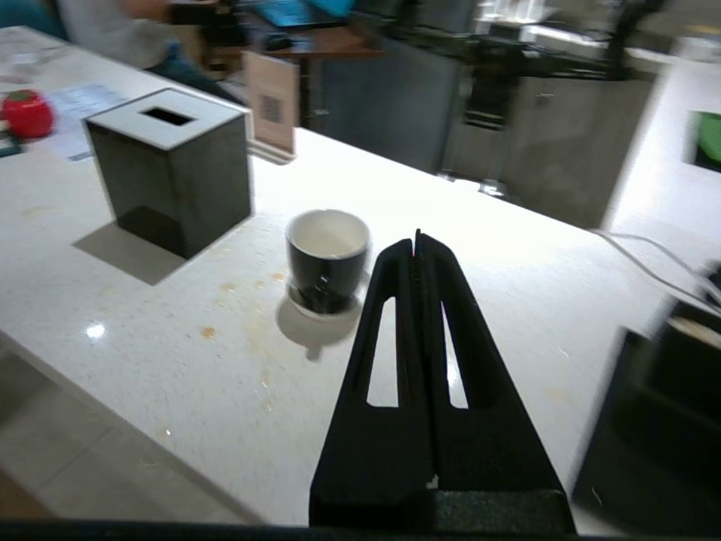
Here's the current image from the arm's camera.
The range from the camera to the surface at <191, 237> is 23.9 inches.
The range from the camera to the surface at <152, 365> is 19.4 inches.
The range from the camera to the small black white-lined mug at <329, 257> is 19.2 inches.
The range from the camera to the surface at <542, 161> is 72.3 inches.
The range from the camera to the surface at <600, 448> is 17.3 inches.
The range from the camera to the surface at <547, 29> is 59.9 inches.
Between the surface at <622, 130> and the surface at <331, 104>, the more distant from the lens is the surface at <331, 104>.
